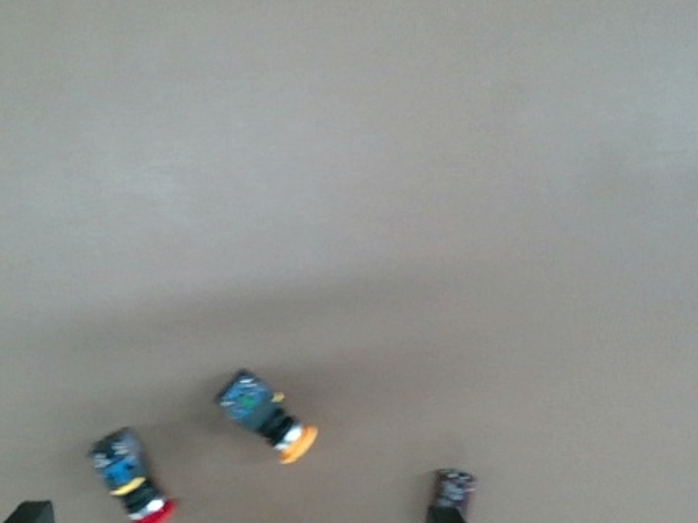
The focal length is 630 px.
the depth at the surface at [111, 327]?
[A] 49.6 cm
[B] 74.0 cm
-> [A] 49.6 cm
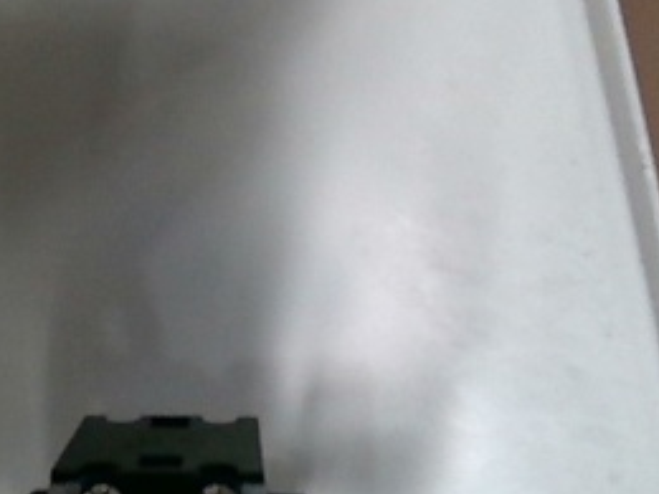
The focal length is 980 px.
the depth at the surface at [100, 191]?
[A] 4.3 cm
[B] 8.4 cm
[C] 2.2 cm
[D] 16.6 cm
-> [D] 16.6 cm
